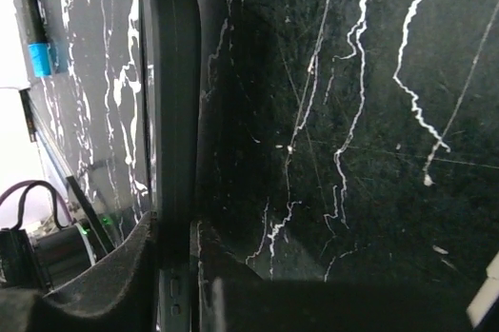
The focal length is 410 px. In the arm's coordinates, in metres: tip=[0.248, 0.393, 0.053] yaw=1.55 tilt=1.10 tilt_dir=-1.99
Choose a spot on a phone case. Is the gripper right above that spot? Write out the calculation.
Phone case: pixel (170, 84)
Spot straight below the gripper: (254, 196)
Gap right in the picture ≈ 0.015 m, after correcting for the viewing angle (in raw pixels, the point is left of the landing spot)
Gap up in the picture ≈ 0.056 m
Picture right, in the arm's axes = (cos(yaw), sin(yaw)) = (cos(1.55), sin(1.55)) = (0.021, 1.000)
Picture up, in the arm's axes = (-sin(yaw), cos(yaw)) = (-1.000, 0.021)
Move = gap right × picture right + gap up × picture up = 0.015 × (0.021, 1.000) + 0.056 × (-1.000, 0.021) = (-0.056, 0.016) m
Goal = tip + move = (0.248, 0.393) + (-0.056, 0.016) = (0.192, 0.409) m
Distance to move = √((-0.056)² + 0.016²) = 0.058 m
Lined up (within 0.02 m)? 0.058 ≥ 0.02, so no
